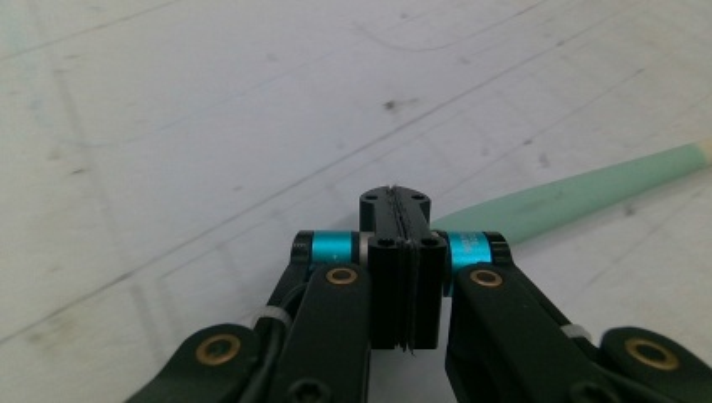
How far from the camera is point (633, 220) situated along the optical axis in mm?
117

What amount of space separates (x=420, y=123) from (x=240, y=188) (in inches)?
2.75

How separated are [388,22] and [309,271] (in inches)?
5.41

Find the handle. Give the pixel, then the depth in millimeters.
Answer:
(578, 192), 123 millimeters

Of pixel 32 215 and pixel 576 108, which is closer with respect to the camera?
pixel 32 215

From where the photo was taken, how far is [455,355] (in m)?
0.070

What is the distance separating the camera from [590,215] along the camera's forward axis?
118 millimetres

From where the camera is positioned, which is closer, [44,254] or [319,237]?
[319,237]

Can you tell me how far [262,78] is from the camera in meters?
0.151

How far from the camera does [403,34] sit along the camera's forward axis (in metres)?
0.164

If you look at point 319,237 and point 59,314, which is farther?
point 59,314

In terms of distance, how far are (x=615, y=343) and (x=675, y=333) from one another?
0.235ft

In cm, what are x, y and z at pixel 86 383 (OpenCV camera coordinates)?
(-7.1, 4.8, 9.5)

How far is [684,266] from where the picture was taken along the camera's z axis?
0.360 ft

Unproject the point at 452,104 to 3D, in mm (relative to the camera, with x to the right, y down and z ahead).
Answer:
(38, -38, 143)

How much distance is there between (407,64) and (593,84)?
77mm

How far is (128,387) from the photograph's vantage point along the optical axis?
0.094 m

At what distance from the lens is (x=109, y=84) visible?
0.490 feet
